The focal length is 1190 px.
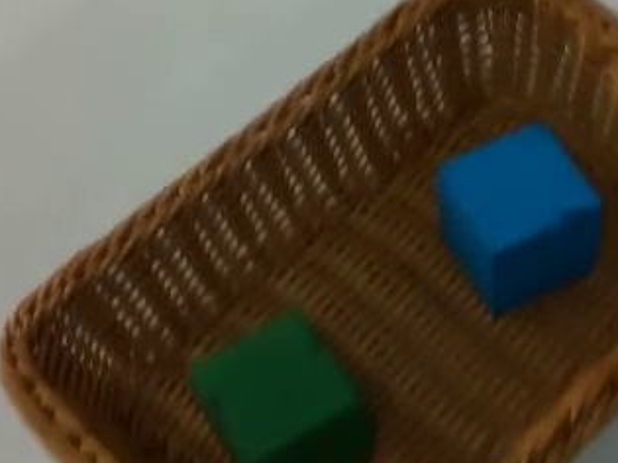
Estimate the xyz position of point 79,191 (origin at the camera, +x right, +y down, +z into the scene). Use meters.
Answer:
(-0.108, -0.018, 0.582)

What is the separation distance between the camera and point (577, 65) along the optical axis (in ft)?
1.730

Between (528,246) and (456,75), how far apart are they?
0.389 ft

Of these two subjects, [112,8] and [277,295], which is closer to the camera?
[277,295]

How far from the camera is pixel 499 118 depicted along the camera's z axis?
21.87 inches

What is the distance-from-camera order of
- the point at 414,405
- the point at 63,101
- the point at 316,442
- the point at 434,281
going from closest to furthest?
the point at 316,442 < the point at 414,405 < the point at 434,281 < the point at 63,101

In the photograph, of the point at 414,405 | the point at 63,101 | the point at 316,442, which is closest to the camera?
the point at 316,442

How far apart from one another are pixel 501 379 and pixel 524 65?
15.3cm

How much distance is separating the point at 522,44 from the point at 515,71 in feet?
0.045

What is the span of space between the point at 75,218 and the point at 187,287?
93mm

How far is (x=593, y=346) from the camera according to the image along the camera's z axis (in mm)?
483

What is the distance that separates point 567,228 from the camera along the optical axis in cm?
46.6

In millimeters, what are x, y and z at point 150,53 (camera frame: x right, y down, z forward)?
(-80, -89, 626)

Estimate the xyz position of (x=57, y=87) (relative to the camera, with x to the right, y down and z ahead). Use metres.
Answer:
(-0.125, -0.071, 0.621)

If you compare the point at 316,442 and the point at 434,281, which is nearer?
the point at 316,442

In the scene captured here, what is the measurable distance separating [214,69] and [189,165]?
6.0 centimetres

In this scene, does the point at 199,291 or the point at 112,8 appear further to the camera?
the point at 112,8

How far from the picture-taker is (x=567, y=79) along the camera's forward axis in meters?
0.536

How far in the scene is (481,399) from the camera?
47.7cm

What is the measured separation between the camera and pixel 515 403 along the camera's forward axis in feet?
1.556

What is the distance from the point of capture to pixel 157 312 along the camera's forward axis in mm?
502

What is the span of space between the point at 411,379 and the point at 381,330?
0.027 meters

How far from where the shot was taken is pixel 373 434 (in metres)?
0.475
